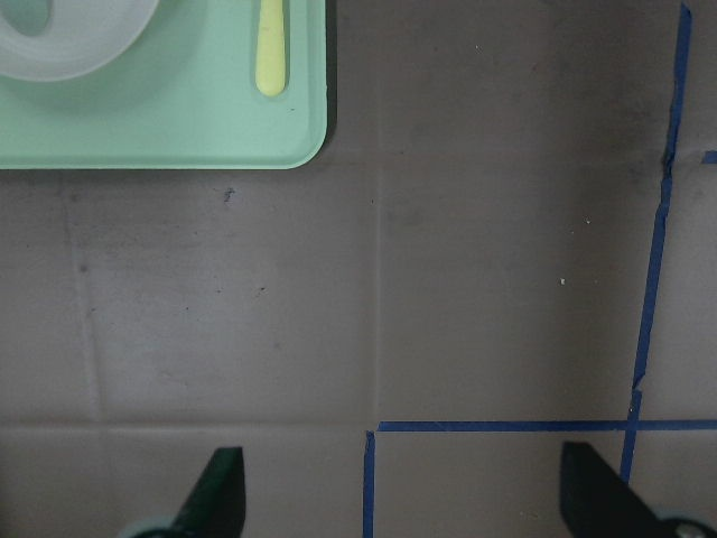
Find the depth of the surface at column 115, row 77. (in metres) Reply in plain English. The depth of the surface at column 115, row 77 is 0.394 meters.
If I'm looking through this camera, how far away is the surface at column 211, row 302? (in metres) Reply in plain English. The camera is separated from the surface at column 211, row 302 by 0.437 meters.
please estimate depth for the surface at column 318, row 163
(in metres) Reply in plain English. The surface at column 318, row 163 appears at a camera distance of 0.411 meters.
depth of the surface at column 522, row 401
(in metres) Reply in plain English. The range from the camera to the surface at column 522, row 401 is 0.462 meters.
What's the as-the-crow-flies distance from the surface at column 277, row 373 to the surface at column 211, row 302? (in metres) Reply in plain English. The actual distance between the surface at column 277, row 373 and the surface at column 211, row 302 is close to 0.085 meters.
